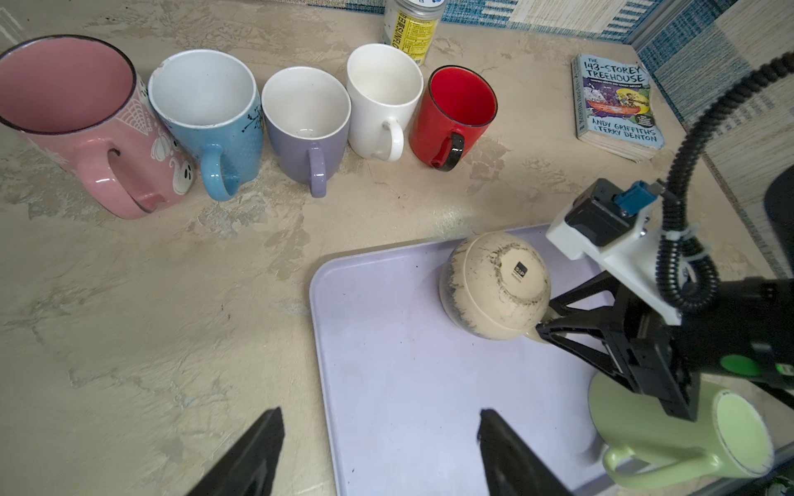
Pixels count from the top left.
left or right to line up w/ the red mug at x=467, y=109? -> right
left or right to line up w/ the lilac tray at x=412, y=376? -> right
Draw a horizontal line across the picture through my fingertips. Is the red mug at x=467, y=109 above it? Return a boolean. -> true
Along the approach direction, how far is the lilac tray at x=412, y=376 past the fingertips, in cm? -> 13.4
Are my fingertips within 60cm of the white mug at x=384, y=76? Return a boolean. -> true
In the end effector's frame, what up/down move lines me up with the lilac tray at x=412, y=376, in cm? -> down 15.7
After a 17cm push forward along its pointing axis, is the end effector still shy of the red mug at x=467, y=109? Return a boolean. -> true
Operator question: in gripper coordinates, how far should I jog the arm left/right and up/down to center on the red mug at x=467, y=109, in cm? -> right 12.1, up 6.7
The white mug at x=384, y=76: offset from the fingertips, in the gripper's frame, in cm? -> right 0.9, up 10.2, forward 31.0
